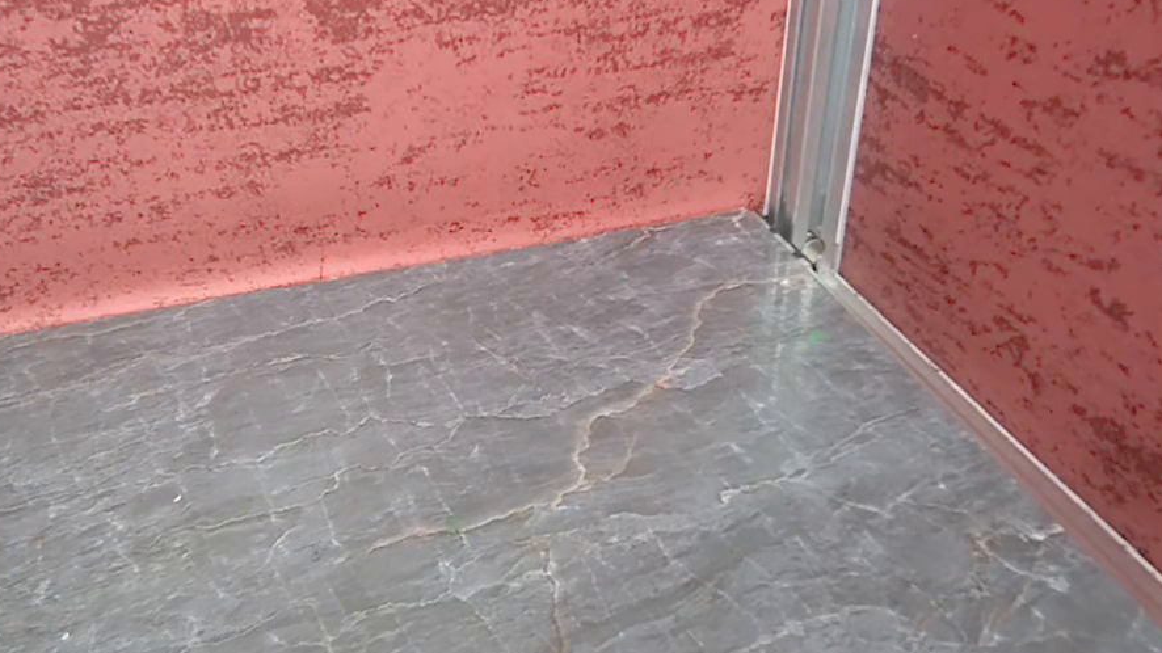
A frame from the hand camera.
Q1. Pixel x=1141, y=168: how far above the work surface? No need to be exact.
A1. 3 inches

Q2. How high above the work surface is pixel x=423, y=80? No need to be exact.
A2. 3 inches

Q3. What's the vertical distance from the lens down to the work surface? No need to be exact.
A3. 8 inches

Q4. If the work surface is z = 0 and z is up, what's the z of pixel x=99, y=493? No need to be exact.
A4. 0 inches

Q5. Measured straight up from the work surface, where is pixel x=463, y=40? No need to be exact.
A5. 4 inches

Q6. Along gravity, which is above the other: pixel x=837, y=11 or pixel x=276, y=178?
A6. pixel x=837, y=11

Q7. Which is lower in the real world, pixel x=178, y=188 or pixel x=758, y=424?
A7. pixel x=758, y=424

